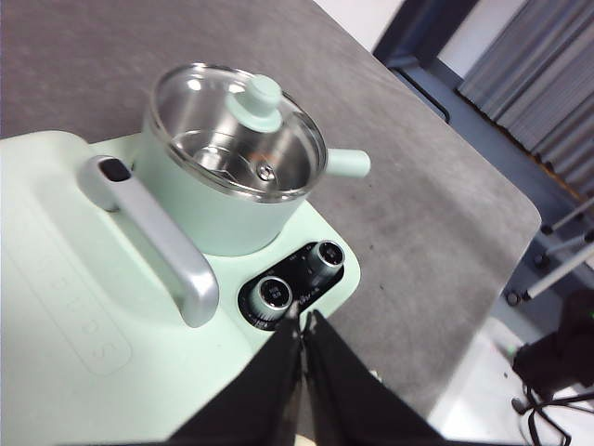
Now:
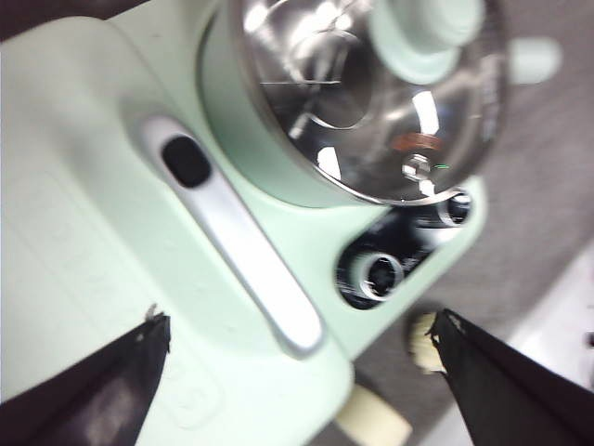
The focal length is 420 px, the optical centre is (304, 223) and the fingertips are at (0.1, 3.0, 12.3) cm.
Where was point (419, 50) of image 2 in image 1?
[259, 116]
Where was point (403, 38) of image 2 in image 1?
[248, 112]
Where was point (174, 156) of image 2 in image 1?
[107, 166]
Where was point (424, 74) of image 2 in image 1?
[265, 127]
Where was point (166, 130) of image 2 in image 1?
[104, 156]
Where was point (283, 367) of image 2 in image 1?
[189, 337]
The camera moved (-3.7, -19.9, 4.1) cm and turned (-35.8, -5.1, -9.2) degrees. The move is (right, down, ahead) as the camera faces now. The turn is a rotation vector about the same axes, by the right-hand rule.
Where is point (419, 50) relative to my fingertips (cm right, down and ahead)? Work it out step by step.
In image 1: (259, 116)
Lens distortion: small
Corrected for the turn = (259, 116) rotated by (35.8, 5.1, 9.2) degrees = (340, -283)
Parallax in y = -283 - 50 = -333 px
Pixels from centre = -283 - 223 = -506 px
Depth = (focal length * move down - pixels from centre * move ahead) / parallax = (420 * (-19.9) - (-506) * 4.1) / (-333) = (-8358 - (-2074.6)) / (-333) = -6283.4 / (-333) = 18.9 cm
Right of the camera = (x - centre x) * depth / focal length = (419 - 304) * 18.9 / 420 = 5.2 cm
Down from the camera = (y - centre y) * depth / focal length = (50 - 223) * 18.9 / 420 = -7.8 cm
From the fingertips = (right, down, depth) - fingertips = (5.2, -7.8, 18.9) - (0.1, 3.0, 12.3) = (5.1, -10.8, 6.6) cm
Between the fingers? no
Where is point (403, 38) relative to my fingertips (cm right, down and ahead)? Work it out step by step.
In image 1: (248, 112)
Lens distortion: small
Corrected for the turn = (248, 112) rotated by (35.8, 5.1, 9.2) degrees = (325, -295)
Parallax in y = -295 - 38 = -333 px
Pixels from centre = -295 - 223 = -518 px
Depth = (focal length * move down - pixels from centre * move ahead) / parallax = (420 * (-19.9) - (-518) * 4.1) / (-333) = (-8358 - (-2123.8)) / (-333) = -6234.2 / (-333) = 18.7 cm
Right of the camera = (x - centre x) * depth / focal length = (403 - 304) * 18.7 / 420 = 4.4 cm
Down from the camera = (y - centre y) * depth / focal length = (38 - 223) * 18.7 / 420 = -8.2 cm
From the fingertips = (right, down, depth) - fingertips = (4.4, -8.2, 18.7) - (0.1, 3.0, 12.3) = (4.3, -11.2, 6.4) cm
Between the fingers? no
